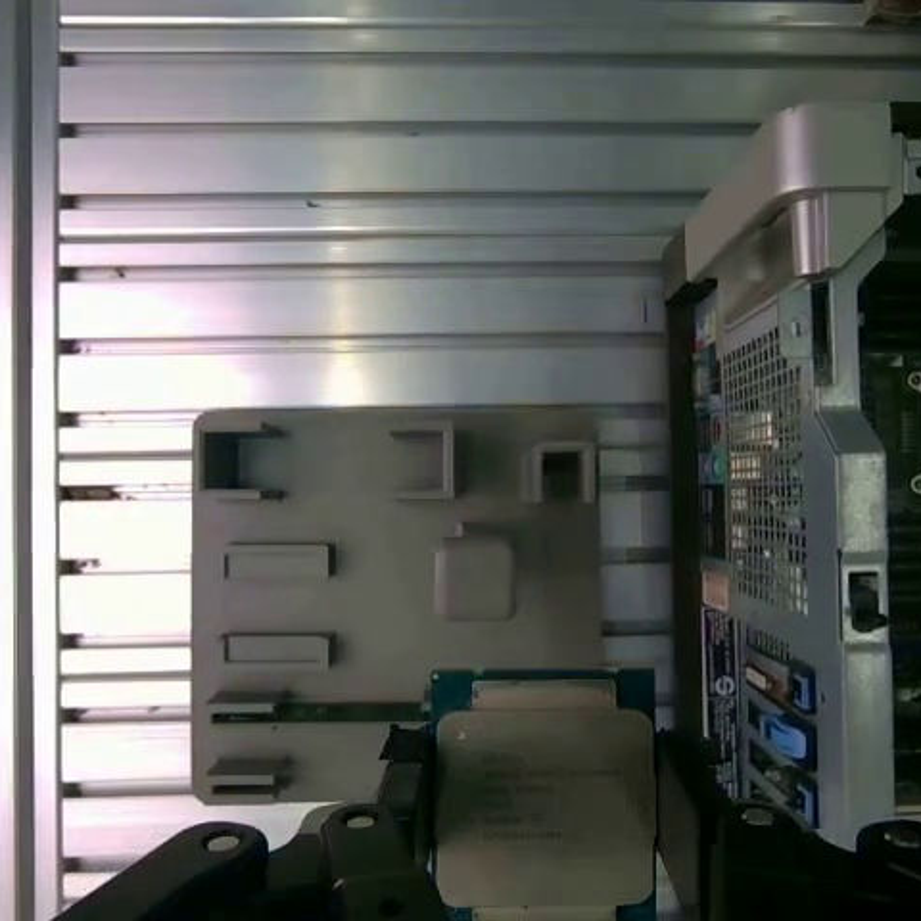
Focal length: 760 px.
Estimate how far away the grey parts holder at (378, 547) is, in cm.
40.5
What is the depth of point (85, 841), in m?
0.404
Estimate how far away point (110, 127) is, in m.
0.414
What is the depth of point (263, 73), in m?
0.416
